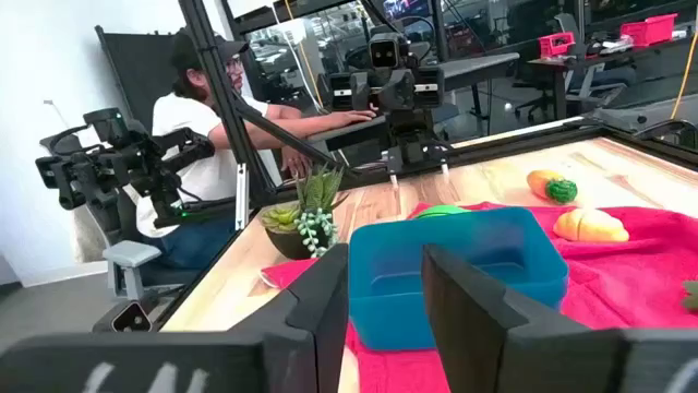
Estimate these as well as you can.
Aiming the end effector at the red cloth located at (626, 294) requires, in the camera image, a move down.
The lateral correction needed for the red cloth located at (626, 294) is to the right.
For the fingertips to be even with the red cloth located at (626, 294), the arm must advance 162mm.
